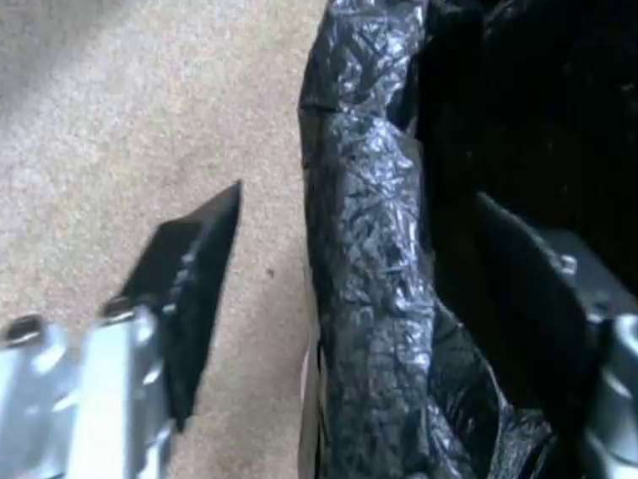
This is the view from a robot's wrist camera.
Estimate depth: the surface at column 188, row 17. I need it in cm. around 35.7 cm
distance camera the surface at column 271, row 415
I need it in cm. around 29.4 cm
the surface at column 189, row 119 further than 70 cm from cam
Reply YES or NO. NO
Find the distance between the surface at column 138, row 194 and the camera. I need it in cm. around 31.2 cm
Guess how far the surface at column 100, row 256 is from the lens. I need it in cm. around 29.8 cm
If I drew a straight line from the surface at column 271, row 415 to the surface at column 138, row 194, how long would it be, in cm? around 15.8 cm
